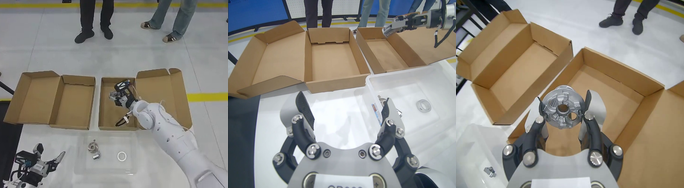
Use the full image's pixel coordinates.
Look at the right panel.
Seen from the camera, of point column 591, row 67 and the round grey metal hub at pixel column 562, row 112 the further one is point column 591, row 67.
The straight-line distance between the round grey metal hub at pixel column 562, row 112 and point column 501, row 44 is 42.8 centimeters.
From point column 532, row 173 to point column 580, row 21 it is 143.3 centimeters.
The nearer to the camera, of point column 532, row 173 and point column 555, row 43, is point column 532, row 173.
The camera is separated from point column 501, row 44 by 34.9 centimeters.
